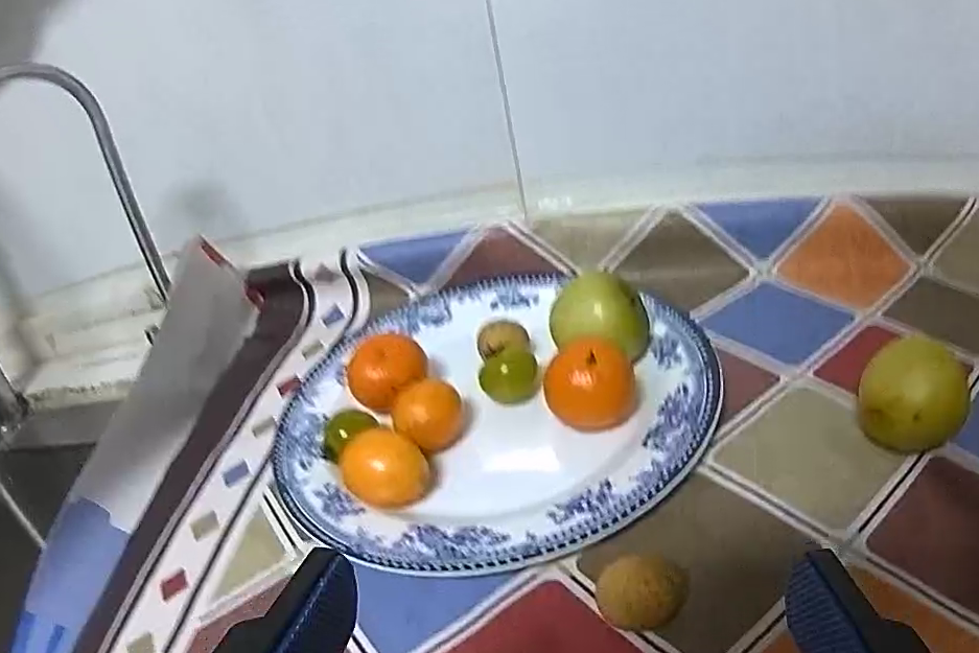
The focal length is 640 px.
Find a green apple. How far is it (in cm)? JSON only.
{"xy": [600, 313], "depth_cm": 30.0}
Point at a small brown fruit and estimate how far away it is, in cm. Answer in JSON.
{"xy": [642, 590], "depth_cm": 19.7}
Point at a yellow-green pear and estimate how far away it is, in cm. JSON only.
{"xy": [913, 394], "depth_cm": 22.9}
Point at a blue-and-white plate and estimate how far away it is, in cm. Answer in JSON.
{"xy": [662, 455], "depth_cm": 25.8}
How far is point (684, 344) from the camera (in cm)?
31.7
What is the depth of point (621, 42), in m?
0.346
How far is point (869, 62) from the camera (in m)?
0.342
